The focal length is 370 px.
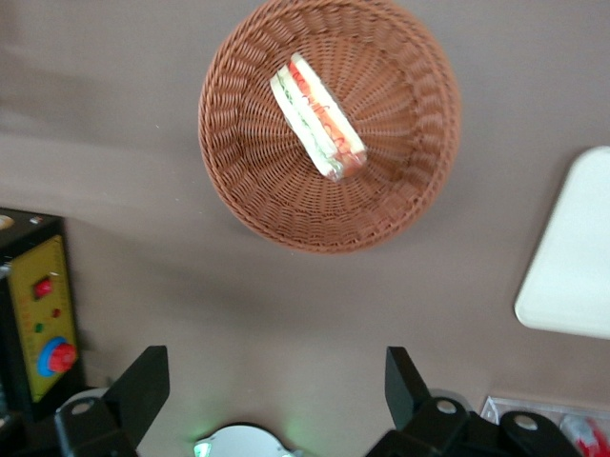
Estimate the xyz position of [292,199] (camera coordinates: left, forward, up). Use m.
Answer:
(0.021, 0.496, 0.046)

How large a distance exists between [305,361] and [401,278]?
214 mm

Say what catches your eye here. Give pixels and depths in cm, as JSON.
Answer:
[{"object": "sandwich", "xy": [318, 132], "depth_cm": 37.0}, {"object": "black control box", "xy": [37, 314], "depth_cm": 50.6}, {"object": "cream tray", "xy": [572, 266], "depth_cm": 51.4}, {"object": "round reddish-brown basket", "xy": [249, 181], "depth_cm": 48.2}]

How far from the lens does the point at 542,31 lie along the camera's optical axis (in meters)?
0.412

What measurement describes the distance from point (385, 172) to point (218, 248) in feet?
0.849

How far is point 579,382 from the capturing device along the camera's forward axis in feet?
1.941

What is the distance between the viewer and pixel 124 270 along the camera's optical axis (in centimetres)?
56.5

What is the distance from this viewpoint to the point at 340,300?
56.1cm

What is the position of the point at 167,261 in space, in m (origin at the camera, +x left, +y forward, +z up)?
(0.211, 0.554, -0.042)

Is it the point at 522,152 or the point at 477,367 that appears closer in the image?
the point at 522,152

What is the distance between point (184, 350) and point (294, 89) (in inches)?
17.95

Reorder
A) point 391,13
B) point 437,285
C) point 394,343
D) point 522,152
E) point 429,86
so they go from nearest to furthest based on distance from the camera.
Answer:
point 391,13
point 429,86
point 522,152
point 437,285
point 394,343

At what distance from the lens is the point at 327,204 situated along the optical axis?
1.624 feet

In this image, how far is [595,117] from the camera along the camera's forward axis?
442mm

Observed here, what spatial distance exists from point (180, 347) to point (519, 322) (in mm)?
540

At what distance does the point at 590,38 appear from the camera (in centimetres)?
41.2

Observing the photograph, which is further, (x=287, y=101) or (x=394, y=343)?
(x=394, y=343)

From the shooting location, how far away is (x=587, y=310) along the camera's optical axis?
540 millimetres
